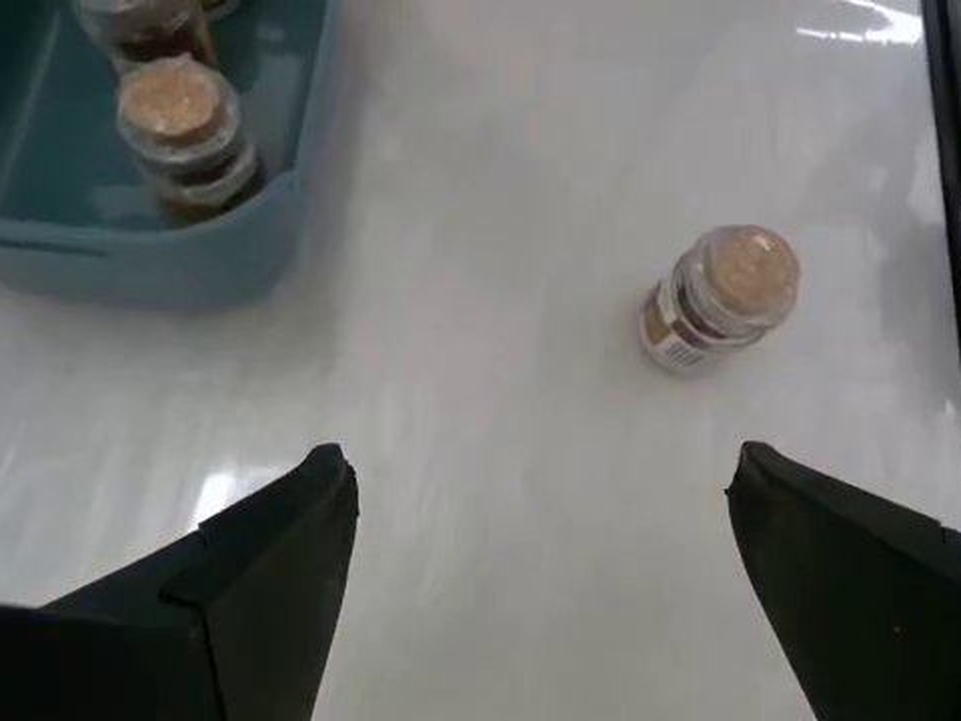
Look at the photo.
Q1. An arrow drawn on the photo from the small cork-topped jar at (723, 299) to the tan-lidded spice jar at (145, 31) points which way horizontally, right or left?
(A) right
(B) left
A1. B

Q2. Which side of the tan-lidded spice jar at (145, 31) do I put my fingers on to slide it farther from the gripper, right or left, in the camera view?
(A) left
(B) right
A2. B

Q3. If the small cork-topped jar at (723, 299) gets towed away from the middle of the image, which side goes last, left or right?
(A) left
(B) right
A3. A

